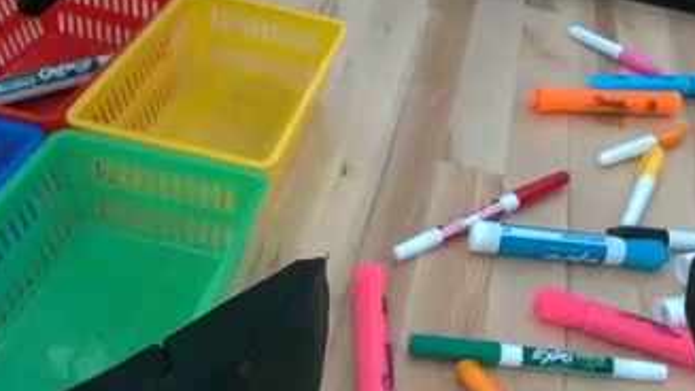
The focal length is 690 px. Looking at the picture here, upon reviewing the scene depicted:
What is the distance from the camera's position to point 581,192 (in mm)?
445

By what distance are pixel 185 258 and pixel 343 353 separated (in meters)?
0.102

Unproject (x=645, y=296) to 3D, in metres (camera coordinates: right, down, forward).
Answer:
(0.175, 0.060, 0.386)

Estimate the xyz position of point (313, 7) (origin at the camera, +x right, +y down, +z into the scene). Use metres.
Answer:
(-0.027, -0.159, 0.586)

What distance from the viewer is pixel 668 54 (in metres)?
0.577

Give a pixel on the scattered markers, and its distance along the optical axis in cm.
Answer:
(596, 243), 39.2 cm

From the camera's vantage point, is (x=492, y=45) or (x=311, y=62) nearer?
(x=311, y=62)

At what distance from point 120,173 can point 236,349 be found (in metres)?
0.319

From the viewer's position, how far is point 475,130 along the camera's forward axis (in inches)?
19.04

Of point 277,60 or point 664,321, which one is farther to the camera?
point 277,60

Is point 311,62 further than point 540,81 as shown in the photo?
No

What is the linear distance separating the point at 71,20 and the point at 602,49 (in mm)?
415

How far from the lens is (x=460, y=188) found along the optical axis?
0.442 m

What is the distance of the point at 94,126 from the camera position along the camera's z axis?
37.6 cm

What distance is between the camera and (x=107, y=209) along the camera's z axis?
1.289 feet

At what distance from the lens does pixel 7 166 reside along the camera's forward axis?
38.7 centimetres

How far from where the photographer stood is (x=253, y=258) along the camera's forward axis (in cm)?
39.5

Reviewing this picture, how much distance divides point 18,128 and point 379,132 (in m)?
0.214
